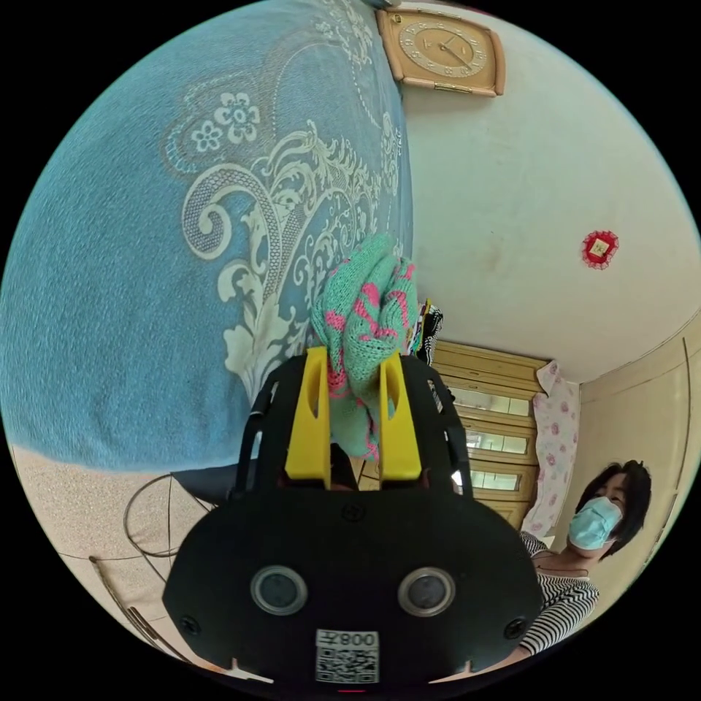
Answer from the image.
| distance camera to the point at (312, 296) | 0.22 metres. |
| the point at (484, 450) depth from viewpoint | 1.79 metres. |
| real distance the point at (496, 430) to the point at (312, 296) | 2.42 metres. |
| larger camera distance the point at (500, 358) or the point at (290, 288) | The point at (500, 358). |
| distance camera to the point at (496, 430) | 1.82 metres. |
